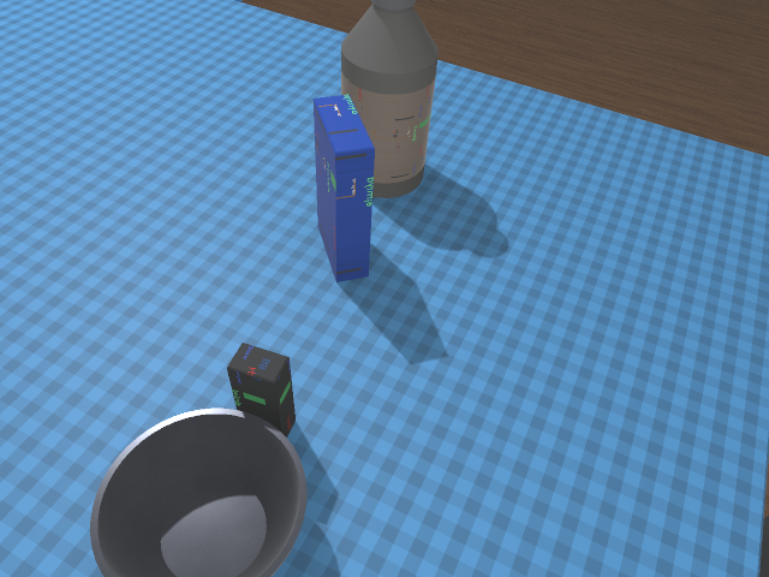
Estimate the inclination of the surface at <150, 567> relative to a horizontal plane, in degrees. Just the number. 58
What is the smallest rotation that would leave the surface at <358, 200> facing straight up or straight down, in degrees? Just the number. 90
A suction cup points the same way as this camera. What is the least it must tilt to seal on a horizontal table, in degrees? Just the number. 42
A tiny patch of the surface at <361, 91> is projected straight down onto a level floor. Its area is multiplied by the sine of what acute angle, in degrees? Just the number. 0
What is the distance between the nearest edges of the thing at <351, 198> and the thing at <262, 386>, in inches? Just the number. 4
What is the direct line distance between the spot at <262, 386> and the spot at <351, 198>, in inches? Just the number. 5
